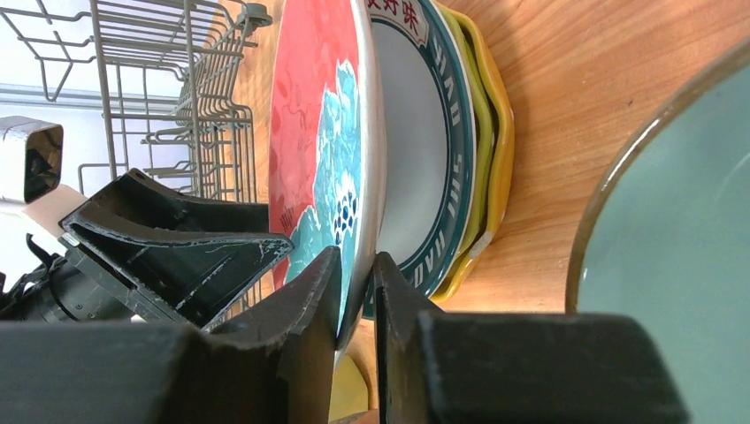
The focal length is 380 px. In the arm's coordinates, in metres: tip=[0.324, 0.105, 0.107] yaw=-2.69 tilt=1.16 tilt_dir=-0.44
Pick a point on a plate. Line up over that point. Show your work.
Plate: pixel (654, 238)
Going straight down, the gripper lands at: (446, 242)
Error right in the picture ≈ 0.091 m
Error up in the picture ≈ 0.017 m
Picture right, in the arm's axes = (cos(yaw), sin(yaw)) = (cos(-2.69), sin(-2.69)) = (-0.900, -0.436)
Picture up, in the arm's axes = (-sin(yaw), cos(yaw)) = (0.436, -0.900)
Move = error right × picture right + error up × picture up = 0.091 × (-0.900, -0.436) + 0.017 × (0.436, -0.900) = (-0.074, -0.055) m
Goal = tip + move = (0.324, 0.105) + (-0.074, -0.055) = (0.250, 0.050) m
Length of the move = √((-0.074)² + (-0.055)²) = 0.092 m
Lined up before moving (within 0.02 m)? 0.092 ≥ 0.02, so no
